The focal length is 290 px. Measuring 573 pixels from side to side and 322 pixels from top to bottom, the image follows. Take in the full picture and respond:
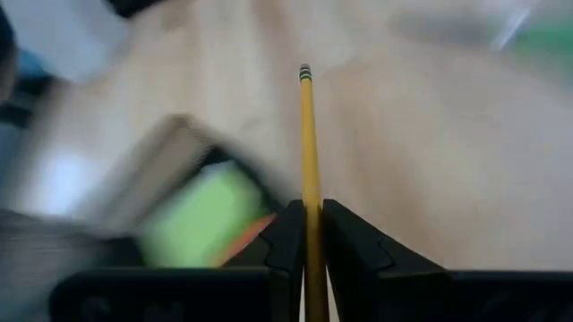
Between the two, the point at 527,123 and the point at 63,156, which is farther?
the point at 63,156

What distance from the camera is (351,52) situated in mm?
259

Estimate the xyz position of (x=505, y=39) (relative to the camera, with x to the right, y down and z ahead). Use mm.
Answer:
(157, -90, 208)

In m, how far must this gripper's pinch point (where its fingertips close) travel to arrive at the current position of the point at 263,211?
0.088

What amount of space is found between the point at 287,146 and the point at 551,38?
0.196 meters

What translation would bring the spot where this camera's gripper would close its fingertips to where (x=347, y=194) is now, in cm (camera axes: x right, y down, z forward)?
(2.9, 0.1, 8.2)

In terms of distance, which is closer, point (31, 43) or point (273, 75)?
point (273, 75)

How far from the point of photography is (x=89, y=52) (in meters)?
0.391

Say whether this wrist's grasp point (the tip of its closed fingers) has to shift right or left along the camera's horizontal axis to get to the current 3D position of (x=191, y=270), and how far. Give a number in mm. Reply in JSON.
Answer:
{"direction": "left", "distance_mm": 22}

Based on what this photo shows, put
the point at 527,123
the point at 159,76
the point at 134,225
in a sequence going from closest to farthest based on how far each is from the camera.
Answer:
the point at 527,123 → the point at 134,225 → the point at 159,76

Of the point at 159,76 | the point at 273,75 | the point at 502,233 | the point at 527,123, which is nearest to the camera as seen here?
the point at 502,233

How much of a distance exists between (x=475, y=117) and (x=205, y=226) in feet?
0.644

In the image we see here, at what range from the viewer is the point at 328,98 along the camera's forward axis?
0.240 m

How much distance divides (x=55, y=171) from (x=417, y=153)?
37.4 cm

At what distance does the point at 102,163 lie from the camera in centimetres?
30.1

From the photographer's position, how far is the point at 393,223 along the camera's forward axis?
173 millimetres

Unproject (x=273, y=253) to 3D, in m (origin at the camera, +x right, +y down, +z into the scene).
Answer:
(-0.003, 0.020, 0.065)

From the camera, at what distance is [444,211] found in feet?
0.546

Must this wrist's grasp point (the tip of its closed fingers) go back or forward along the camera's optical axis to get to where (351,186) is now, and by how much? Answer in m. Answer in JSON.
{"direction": "forward", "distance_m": 0.084}

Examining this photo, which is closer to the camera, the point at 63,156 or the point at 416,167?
the point at 416,167

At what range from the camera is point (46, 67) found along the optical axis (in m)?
0.393

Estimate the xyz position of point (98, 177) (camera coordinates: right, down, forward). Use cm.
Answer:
(-19.3, 1.4, 29.1)

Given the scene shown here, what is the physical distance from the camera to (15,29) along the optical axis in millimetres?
339

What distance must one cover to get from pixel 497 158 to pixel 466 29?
11.8 centimetres

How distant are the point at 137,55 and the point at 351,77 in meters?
0.321

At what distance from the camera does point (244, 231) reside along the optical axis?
0.188 metres

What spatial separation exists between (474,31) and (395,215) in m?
0.162
